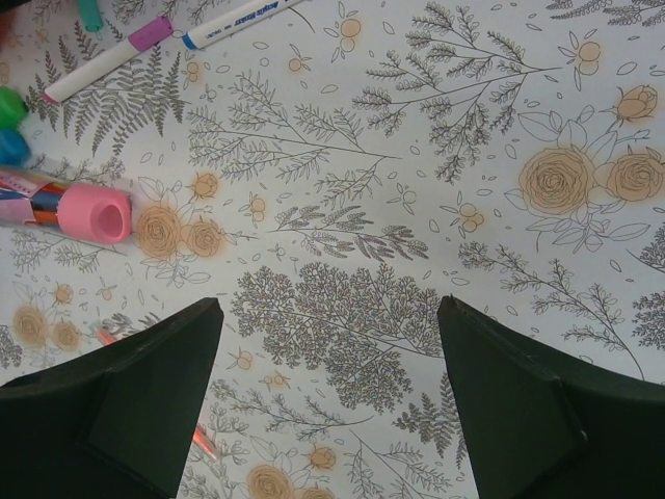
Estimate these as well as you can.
1. Is the pink tube at (x=83, y=208) less than 50 centimeters from where the fingers end? Reply YES or NO.
YES
